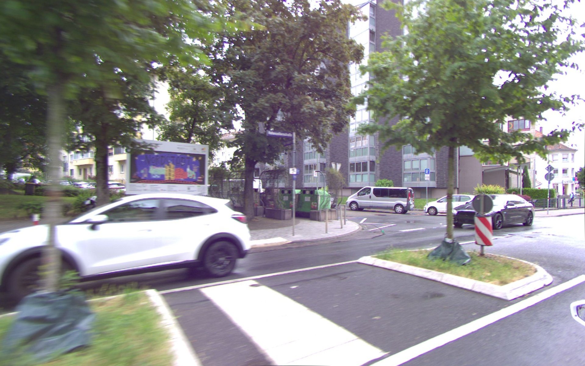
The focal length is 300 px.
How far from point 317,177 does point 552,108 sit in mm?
29149

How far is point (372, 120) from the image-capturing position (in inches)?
243

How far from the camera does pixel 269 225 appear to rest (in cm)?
1217

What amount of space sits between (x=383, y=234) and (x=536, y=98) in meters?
6.89

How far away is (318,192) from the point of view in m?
16.5

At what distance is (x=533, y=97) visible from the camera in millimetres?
4667

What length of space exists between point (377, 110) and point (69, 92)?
201 inches

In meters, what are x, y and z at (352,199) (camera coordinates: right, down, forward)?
(4.68, 1.13, 24.17)

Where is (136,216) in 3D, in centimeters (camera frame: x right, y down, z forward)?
(-263, 50, 499)

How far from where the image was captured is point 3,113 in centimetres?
1482

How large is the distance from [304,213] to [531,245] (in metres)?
10.6

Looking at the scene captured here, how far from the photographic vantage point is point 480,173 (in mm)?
34240

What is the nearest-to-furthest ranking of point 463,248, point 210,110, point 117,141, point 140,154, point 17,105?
point 463,248 < point 117,141 < point 210,110 < point 140,154 < point 17,105

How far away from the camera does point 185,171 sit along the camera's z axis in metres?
12.1

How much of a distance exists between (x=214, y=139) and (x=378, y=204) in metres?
13.0

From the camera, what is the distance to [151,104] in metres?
9.53

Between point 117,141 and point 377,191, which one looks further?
point 377,191

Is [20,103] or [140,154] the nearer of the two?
[140,154]

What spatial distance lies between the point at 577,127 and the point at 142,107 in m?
10.3

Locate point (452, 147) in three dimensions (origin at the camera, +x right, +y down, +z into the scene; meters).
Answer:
(3.09, -0.71, 5.89)

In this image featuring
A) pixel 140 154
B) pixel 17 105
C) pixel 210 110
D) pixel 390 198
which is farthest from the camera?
pixel 390 198

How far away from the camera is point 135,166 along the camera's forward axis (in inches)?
439
